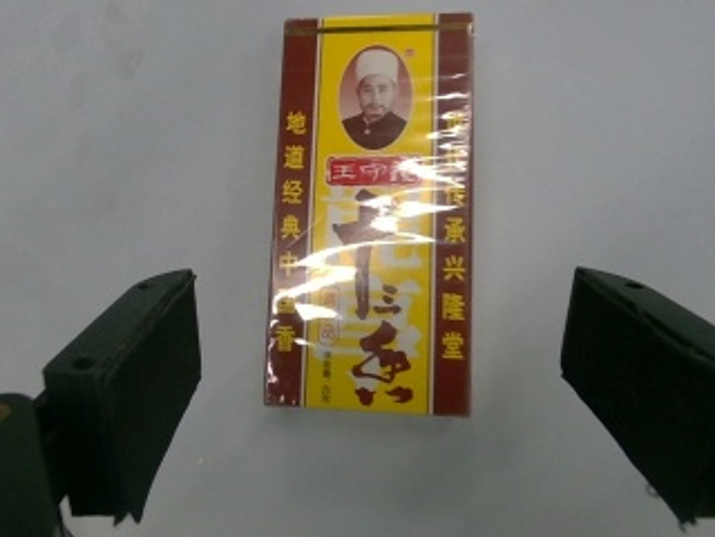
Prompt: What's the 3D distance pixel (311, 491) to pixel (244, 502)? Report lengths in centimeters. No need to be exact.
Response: 2 centimeters.

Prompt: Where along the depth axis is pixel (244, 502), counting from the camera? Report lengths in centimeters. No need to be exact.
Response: 16 centimeters.

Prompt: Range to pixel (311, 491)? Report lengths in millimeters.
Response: 157 millimeters.

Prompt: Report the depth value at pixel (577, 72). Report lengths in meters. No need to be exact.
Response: 0.17 meters.

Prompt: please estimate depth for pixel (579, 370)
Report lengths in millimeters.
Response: 98 millimeters.

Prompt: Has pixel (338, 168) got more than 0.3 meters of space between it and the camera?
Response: No.

